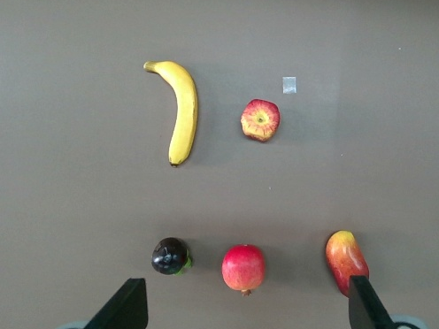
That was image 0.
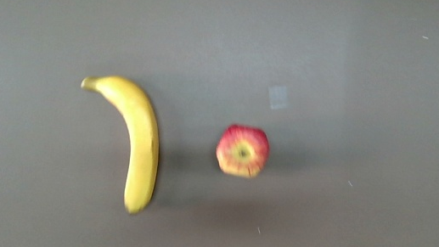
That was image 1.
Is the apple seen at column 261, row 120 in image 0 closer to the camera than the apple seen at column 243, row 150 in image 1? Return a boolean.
false
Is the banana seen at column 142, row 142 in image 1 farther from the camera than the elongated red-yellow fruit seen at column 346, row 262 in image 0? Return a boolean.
false
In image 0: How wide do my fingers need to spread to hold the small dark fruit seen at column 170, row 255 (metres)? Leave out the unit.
0.066
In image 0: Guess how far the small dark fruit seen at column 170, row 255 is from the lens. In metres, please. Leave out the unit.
0.579
